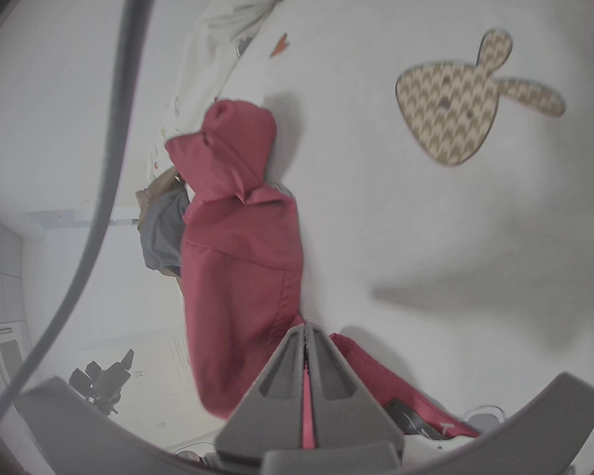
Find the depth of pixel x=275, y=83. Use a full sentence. Relative to the camera, pixel x=275, y=83 sits at a depth of 162 millimetres.
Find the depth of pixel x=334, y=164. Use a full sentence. Relative to the camera, pixel x=334, y=164 sits at a depth of 119 millimetres.
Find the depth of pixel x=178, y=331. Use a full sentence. Relative to the camera, pixel x=178, y=331 sits at a depth of 2207 millimetres.
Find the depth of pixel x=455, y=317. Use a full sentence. Relative to the camera, pixel x=455, y=317 sits at a depth of 68 millimetres.
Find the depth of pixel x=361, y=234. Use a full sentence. Relative to the camera, pixel x=361, y=234 sits at a depth of 108 millimetres.
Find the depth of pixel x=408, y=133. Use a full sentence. Relative to the camera, pixel x=408, y=133 sits at a depth of 79 millimetres.
